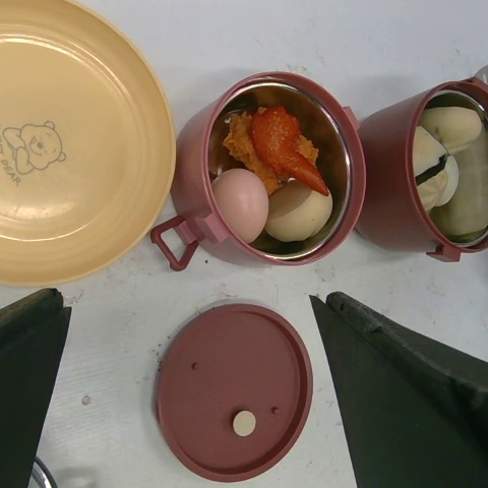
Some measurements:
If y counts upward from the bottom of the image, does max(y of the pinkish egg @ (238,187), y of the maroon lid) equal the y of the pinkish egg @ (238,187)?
Yes.
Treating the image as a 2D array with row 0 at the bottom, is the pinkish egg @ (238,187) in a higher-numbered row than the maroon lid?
Yes.
